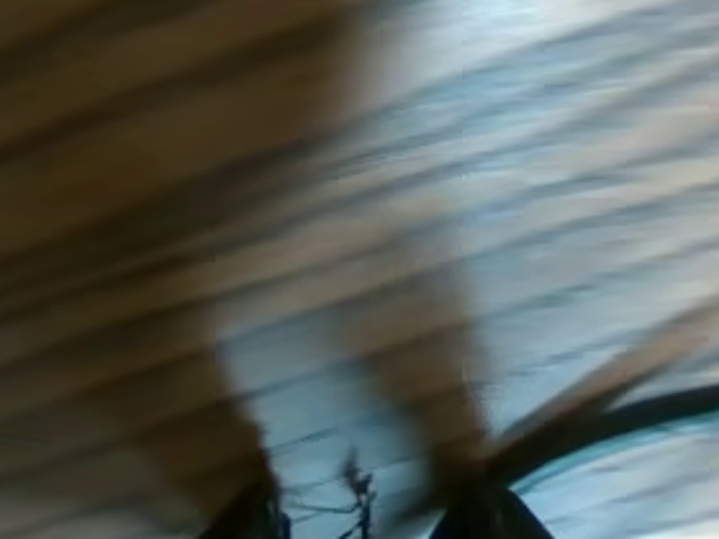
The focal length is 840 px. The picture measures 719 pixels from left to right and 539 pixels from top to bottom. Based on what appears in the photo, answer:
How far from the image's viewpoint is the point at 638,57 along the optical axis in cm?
7.5

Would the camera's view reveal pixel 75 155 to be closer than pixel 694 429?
Yes

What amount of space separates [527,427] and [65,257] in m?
0.053

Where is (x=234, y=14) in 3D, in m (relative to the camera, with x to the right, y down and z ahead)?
(-0.010, -0.021, 0.069)

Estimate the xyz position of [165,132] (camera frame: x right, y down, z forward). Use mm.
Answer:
(-17, -12, 73)

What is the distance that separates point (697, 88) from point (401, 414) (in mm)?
46

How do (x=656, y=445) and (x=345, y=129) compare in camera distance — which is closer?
(x=345, y=129)

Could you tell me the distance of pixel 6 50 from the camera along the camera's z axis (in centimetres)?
6.8

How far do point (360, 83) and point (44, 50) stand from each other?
0.026m

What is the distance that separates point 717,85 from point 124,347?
0.206ft

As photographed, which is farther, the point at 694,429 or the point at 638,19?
the point at 694,429

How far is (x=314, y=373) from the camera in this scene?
0.088 metres

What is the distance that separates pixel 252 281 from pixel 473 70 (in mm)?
29

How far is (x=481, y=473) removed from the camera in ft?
0.323

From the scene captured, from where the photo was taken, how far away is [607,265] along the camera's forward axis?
0.284 feet

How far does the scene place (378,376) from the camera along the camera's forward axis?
0.294 feet

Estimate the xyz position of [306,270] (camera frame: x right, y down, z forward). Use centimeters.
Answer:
(-0.5, 0.0, 8.2)

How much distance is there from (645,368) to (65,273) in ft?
0.206

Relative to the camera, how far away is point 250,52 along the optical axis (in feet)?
0.232

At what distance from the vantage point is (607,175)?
3.19 inches

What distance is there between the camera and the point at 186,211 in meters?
0.077
